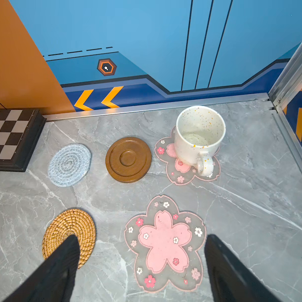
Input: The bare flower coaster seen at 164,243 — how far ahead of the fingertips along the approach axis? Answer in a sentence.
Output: I'd say 148 mm.
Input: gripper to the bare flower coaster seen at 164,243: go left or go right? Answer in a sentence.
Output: It's right for the bare flower coaster seen at 164,243.
